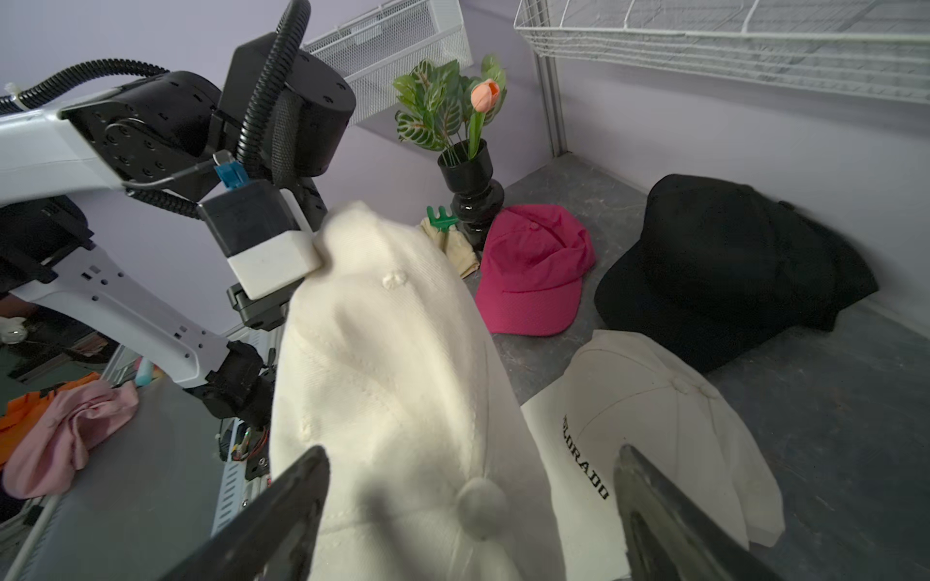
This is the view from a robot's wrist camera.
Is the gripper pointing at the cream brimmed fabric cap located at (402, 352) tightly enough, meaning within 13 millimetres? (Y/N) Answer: N
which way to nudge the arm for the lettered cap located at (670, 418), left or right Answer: It's right for the lettered cap located at (670, 418).
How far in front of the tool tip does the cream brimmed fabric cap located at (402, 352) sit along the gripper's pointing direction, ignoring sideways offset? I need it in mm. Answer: Around 29 millimetres forward.
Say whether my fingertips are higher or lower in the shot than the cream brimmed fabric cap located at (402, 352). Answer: In the shot, the fingertips appear lower than the cream brimmed fabric cap located at (402, 352).
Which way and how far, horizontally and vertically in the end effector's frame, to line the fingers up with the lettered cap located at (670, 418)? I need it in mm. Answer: Move the gripper 160 millimetres right and 118 millimetres down.
